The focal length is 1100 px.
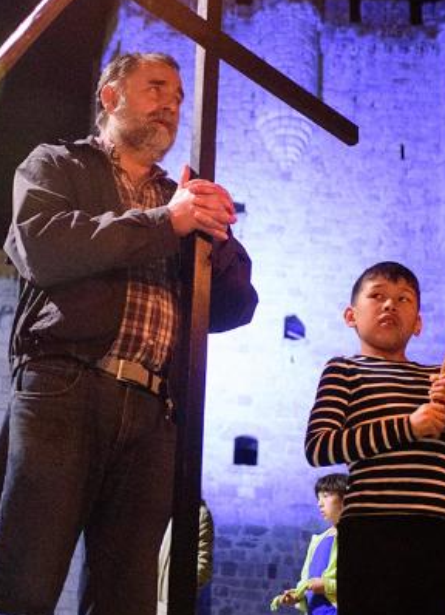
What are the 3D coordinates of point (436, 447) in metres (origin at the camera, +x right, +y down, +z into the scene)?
(0.56, 0.37, 2.93)

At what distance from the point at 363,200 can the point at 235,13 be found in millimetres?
5032

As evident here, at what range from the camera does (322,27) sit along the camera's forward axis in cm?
2481

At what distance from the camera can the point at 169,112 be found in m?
2.86

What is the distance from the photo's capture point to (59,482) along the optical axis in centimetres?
244

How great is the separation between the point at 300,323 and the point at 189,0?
746 centimetres

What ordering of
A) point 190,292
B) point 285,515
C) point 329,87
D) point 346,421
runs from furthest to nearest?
1. point 329,87
2. point 285,515
3. point 346,421
4. point 190,292

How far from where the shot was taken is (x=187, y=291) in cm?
239

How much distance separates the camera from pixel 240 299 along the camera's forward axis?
9.13ft

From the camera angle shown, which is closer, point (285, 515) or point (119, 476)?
point (119, 476)

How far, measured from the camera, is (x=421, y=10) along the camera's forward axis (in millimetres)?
25550

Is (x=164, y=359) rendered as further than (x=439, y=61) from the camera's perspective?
No

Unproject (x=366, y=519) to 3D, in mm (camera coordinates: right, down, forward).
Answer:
(364, 538, 2794)

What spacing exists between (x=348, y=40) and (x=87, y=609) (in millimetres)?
23421

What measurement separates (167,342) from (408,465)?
71cm

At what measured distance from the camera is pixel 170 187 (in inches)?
119

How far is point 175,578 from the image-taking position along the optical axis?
218cm

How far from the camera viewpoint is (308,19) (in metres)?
24.2

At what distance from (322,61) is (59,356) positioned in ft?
74.4

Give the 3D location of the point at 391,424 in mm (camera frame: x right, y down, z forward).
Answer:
(427, 296, 2808)

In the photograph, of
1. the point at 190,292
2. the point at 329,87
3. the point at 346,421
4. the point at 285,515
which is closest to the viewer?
the point at 190,292

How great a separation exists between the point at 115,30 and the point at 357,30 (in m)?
5.58

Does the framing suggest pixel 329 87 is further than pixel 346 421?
Yes
